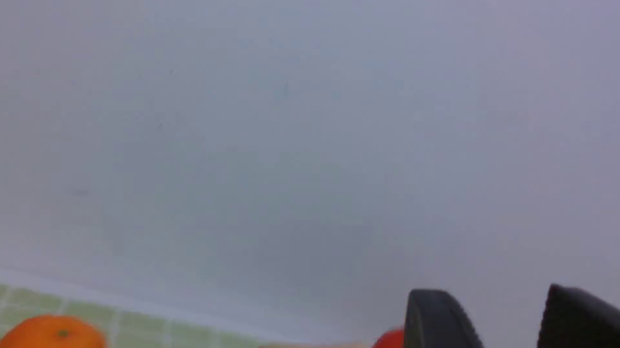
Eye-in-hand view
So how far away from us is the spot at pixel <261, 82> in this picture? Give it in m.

0.552

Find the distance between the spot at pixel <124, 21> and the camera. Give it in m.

0.506

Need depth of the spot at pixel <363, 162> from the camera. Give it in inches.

23.7

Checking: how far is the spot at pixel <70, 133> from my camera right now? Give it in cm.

52.1

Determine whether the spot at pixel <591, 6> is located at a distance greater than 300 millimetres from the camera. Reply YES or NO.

YES

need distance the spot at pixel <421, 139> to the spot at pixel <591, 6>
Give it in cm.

21.2

